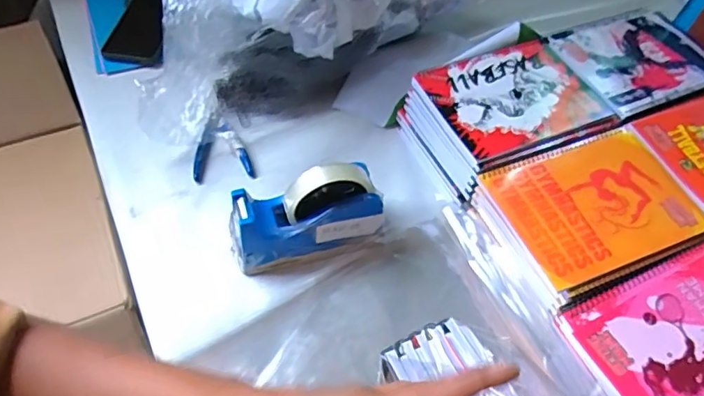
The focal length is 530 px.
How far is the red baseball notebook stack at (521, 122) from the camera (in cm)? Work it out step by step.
Opposite edges: (424, 146), (574, 72)
True span ≈ 21.0 cm
Span in pixels = √((574 − 424)² + (146 − 72)²) = 167 px
Distance from the camera = focal length × true span ÷ span in pixels = 530 × 21.0 ÷ 167 = 66.6 cm
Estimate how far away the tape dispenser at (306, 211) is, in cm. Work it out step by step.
Opposite edges: (231, 242), (381, 195)
True span ≈ 16.6 cm
Span in pixels = √((381 − 231)² + (242 − 195)²) = 157 px
Distance from the camera = focal length × true span ÷ span in pixels = 530 × 16.6 ÷ 157 = 56.0 cm
